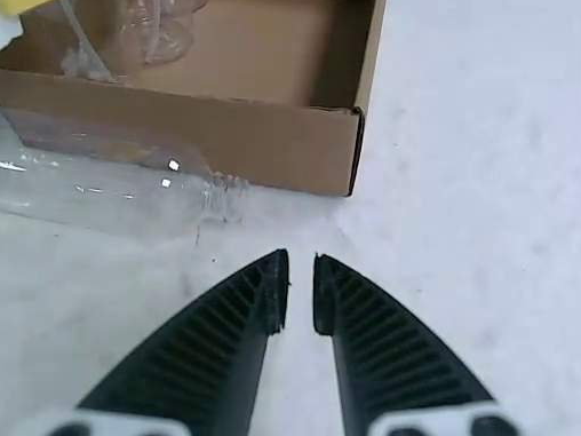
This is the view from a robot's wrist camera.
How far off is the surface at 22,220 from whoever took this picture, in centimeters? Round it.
About 22cm
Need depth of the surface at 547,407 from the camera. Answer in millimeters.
About 179mm
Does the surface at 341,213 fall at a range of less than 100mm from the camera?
No
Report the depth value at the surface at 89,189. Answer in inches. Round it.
About 9in
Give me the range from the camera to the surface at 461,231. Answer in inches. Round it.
About 9in
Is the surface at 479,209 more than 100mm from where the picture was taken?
Yes
